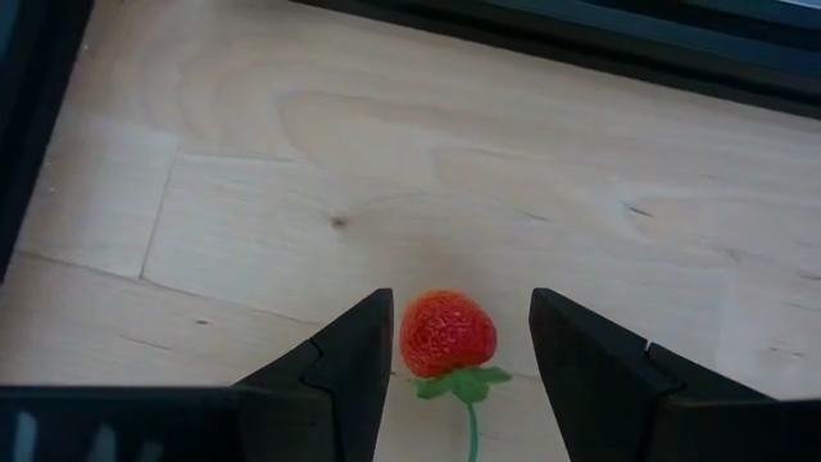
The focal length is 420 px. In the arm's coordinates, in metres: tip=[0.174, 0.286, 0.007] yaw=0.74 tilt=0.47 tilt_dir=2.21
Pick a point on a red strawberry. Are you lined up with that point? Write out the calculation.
Red strawberry: at (448, 335)
Going straight down, the gripper lands at: (451, 307)
Gap right in the picture ≈ -0.002 m
Gap up in the picture ≈ -0.008 m
Picture right, in the arm's axes = (cos(yaw), sin(yaw)) = (cos(0.74), sin(0.74)) = (0.738, 0.674)
Picture up, in the arm's axes = (-sin(yaw), cos(yaw)) = (-0.674, 0.738)
Move = gap right · picture right + gap up · picture up = -0.002 · (0.738, 0.674) + (-0.008) · (-0.674, 0.738) = (0.004, -0.007) m
Target = tip + move = (0.174, 0.286) + (0.004, -0.007) = (0.178, 0.279) m
Distance to move = √(0.004² + (-0.007)²) = 0.008 m
Lined up (within 0.02 m)? 0.008 < 0.02, so yes
